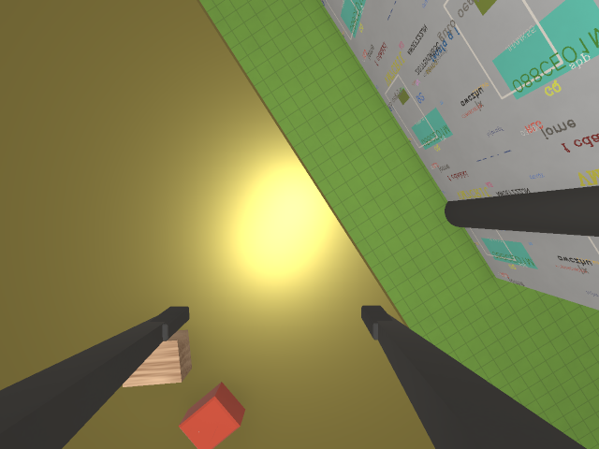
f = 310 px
What's the distance between pixel (111, 203) and the block seen at (165, 363) in inches? Roughly is fine. Say it as you would aloud.
Answer:
Five inches.
What's the distance between pixel (320, 388) and pixel (357, 296) in inches? Roughly is fine. Say it as you would aloud.
Answer:
Three inches.
What's the distance between pixel (396, 286) and pixel (443, 251) in inches? Roughly is fine. Say it as you would aloud.
Answer:
Six inches.
What's the distance between pixel (307, 61) and pixel (533, 158) in inches? Roughly is fine. Say it as you would aloud.
Answer:
Twenty-four inches.
please estimate depth for the block seen at (165, 363)
[inches] Roughly is fine. Say it as you would aloud.
Answer:
Nine inches.
What's the z-distance of pixel (357, 296) from the camera in inches? Roughly is fine. Say it as you would aloud.
Answer:
Nine inches.
I'm trying to figure out if pixel (443, 251) or pixel (111, 203) is closer to the camera. Which?
Answer:
Pixel (111, 203).
What's the distance to pixel (320, 388) from the camera position in inches? Roughly is fine. Say it as you would aloud.
Answer:
Nine inches.
